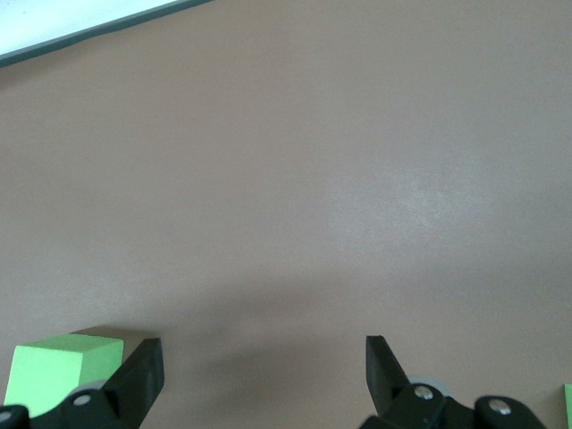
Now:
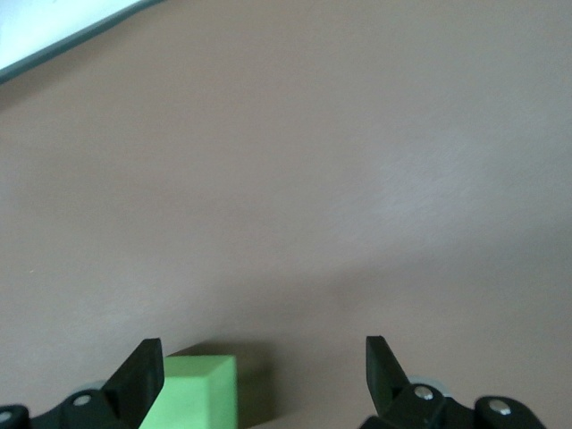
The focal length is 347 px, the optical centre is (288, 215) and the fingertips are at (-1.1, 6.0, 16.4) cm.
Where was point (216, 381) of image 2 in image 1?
[95, 358]
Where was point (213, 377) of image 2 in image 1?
[90, 354]
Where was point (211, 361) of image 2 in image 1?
[101, 342]
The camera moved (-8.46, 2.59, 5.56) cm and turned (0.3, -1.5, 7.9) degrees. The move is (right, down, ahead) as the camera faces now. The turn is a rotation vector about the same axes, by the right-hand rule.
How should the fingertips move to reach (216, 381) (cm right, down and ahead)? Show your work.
Same point in image 1: (95, 358)
Lens distortion: small
Corrected for the turn = (95, 358) rotated by (-0.3, 1.5, -7.9) degrees = (127, 383)
Disparity in x = 127 - 216 = -89 px
Pixels from centre = 127 - 288 = -161 px
Depth = (focal length * move right - pixels from centre * move ahead) / disparity = (347 * (-8.46) - (-161) * 5.56) / (-89) = (-2935.62 - (-895.16)) / (-89) = -2040.46 / (-89) = 22.9 cm
Right of the camera = (x - centre x) * depth / focal length = (216 - 288) * 22.9 / 347 = -4.8 cm
Down from the camera = (y - centre y) * depth / focal length = (381 - 215) * 22.9 / 347 = 11.0 cm
Offset = (right, down, depth) - fingertips = (-4.8, 11.0, 22.9) - (-1.1, 6.0, 16.4) = (-3.7, 5.0, 6.5) cm
Is that point where the fingertips would close? no
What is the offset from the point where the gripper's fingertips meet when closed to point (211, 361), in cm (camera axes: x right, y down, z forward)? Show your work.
Same point in image 1: (101, 342)
Lens distortion: small
Corrected for the turn = (101, 342) rotated by (-0.3, 1.5, -7.9) degrees = (131, 366)
Disparity in x = 131 - 211 = -80 px
Pixels from centre = 131 - 288 = -157 px
Depth = (focal length * move right - pixels from centre * move ahead) / disparity = (347 * (-8.46) - (-157) * 5.56) / (-80) = (-2935.62 - (-872.92)) / (-80) = -2062.7 / (-80) = 25.8 cm
Right of the camera = (x - centre x) * depth / focal length = (211 - 288) * 25.8 / 347 = -5.7 cm
Down from the camera = (y - centre y) * depth / focal length = (361 - 215) * 25.8 / 347 = 10.9 cm
Offset = (right, down, depth) - fingertips = (-5.7, 10.9, 25.8) - (-1.1, 6.0, 16.4) = (-4.6, 4.9, 9.4) cm
Is that point where the fingertips would close? no
